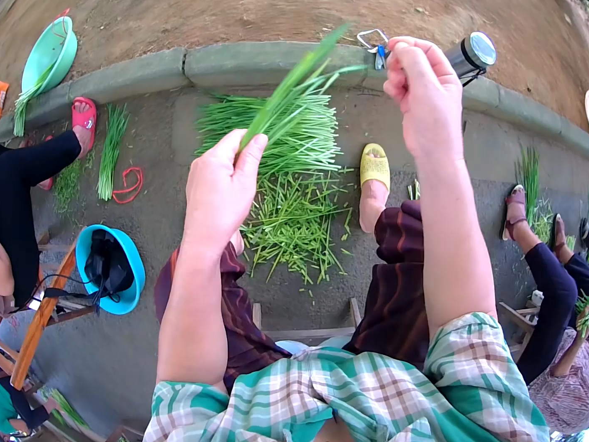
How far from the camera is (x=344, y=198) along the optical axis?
0.769 metres

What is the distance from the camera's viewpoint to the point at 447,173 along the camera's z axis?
0.671ft

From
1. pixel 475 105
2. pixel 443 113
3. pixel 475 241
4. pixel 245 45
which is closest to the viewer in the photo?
pixel 443 113

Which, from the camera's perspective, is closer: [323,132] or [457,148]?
[457,148]

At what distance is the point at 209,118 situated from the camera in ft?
2.323

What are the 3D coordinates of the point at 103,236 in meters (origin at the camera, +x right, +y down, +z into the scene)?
(-0.656, 0.061, 0.705)

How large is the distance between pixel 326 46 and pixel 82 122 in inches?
35.15

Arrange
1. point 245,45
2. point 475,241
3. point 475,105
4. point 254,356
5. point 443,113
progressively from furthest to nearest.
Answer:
1. point 475,105
2. point 245,45
3. point 254,356
4. point 475,241
5. point 443,113

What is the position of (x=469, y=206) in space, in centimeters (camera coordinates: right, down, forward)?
(17.4, -1.3, 21.3)

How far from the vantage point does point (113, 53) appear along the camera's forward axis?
0.585 metres

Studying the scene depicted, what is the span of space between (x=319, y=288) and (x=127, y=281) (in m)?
0.678

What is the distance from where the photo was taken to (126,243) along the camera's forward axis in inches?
28.05

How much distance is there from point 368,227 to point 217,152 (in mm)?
557

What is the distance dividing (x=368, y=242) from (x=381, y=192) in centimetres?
17.0

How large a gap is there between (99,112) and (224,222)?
0.929 meters

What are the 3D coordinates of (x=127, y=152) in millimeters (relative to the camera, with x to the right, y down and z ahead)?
(-590, -237, 746)

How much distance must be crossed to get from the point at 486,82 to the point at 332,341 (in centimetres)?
91.0

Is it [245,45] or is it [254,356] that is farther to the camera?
[245,45]

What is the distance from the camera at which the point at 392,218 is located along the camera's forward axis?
1.647 feet

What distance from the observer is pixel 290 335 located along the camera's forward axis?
739 millimetres

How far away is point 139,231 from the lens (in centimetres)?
78.3

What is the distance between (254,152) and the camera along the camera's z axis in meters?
0.259

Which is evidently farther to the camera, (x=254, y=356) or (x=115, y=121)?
(x=115, y=121)
